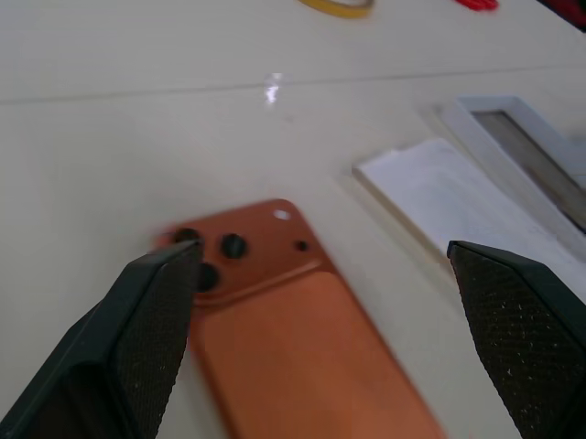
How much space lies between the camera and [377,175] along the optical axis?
0.243m

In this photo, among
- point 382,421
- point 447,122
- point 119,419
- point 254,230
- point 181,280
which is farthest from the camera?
point 447,122

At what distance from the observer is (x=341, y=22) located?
0.380 meters

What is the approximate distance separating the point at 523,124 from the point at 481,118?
0.167ft

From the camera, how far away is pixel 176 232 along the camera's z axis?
16.8cm

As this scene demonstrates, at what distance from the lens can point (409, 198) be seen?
0.238m

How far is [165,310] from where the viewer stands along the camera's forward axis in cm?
7.6

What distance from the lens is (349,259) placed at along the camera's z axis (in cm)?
19.9

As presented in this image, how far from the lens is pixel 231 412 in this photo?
132mm

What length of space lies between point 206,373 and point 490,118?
0.333m

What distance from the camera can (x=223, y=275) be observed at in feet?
0.525

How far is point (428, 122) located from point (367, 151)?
3.31 inches

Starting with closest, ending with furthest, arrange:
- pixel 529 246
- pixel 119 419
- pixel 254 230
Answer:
pixel 119 419, pixel 254 230, pixel 529 246

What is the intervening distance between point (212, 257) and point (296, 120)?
0.446ft

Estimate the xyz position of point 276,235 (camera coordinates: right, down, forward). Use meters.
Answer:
(-0.009, 0.008, 0.183)

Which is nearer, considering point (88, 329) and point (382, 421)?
point (88, 329)

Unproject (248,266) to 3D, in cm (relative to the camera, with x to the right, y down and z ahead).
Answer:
(-2.1, 2.1, 16.7)

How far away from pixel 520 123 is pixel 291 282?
1.006 feet

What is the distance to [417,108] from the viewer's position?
0.314m

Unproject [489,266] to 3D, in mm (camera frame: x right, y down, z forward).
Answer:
(45, 11, 82)

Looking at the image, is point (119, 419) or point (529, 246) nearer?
point (119, 419)

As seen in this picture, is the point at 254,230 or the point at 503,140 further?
the point at 503,140

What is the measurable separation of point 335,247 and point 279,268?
0.042 meters
